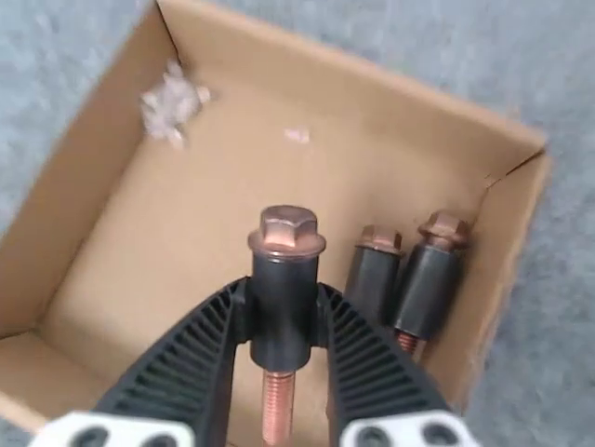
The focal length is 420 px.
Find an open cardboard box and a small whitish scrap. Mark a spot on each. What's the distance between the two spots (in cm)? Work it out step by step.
Open cardboard box: at (84, 177), depth: about 20.4 cm
Small whitish scrap: at (170, 102), depth: about 22.1 cm
Difference across the image: about 5.5 cm
Depth difference = 22.1 - 20.4 = 1.7 cm
Total distance = sqrt(difference across the image^2 + depth difference^2) = sqrt(5.5^2 + 1.7^2) = 5.8 cm
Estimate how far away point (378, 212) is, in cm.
21.1
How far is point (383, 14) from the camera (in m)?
0.240
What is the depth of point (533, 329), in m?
0.195
